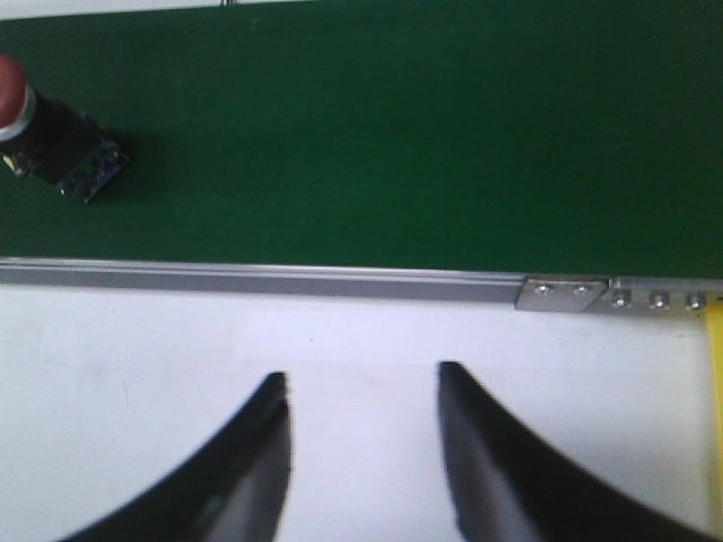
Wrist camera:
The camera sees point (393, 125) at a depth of 26.5 centimeters.
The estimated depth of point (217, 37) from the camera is 29.7 centimeters.
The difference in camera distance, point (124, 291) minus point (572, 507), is 26.9 centimeters.
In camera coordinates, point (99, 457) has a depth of 31.0 centimeters.
